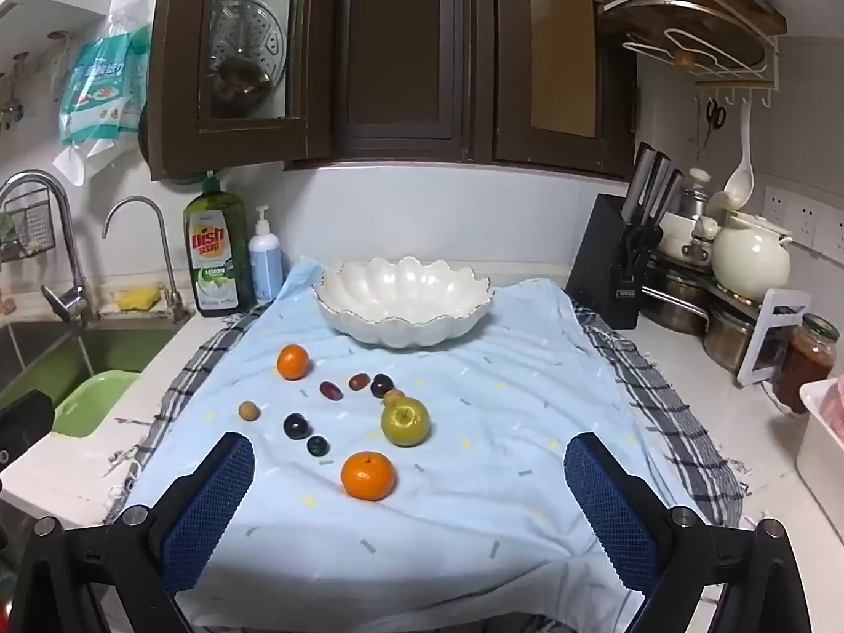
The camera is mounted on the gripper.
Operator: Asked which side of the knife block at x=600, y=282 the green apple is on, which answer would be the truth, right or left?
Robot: left
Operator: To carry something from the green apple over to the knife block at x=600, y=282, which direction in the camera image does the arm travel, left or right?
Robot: right
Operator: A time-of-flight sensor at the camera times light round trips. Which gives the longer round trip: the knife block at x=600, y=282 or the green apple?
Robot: the knife block
